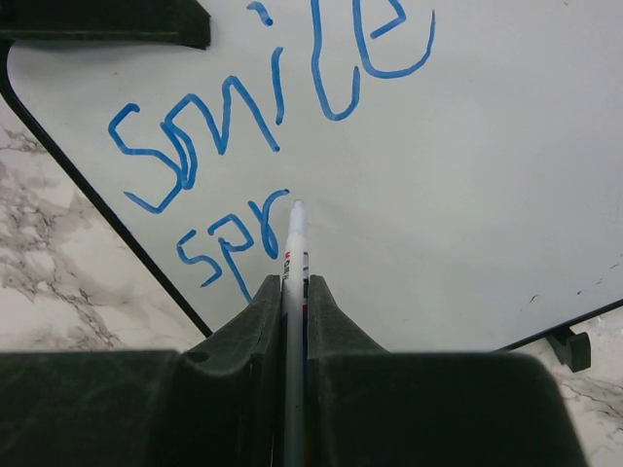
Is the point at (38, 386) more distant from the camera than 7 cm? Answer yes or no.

no

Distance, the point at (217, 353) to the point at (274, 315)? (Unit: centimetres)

3

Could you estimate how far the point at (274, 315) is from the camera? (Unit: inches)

4

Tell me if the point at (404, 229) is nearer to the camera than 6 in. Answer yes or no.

no

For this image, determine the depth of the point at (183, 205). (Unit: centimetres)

20

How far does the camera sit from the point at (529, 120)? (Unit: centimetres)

20

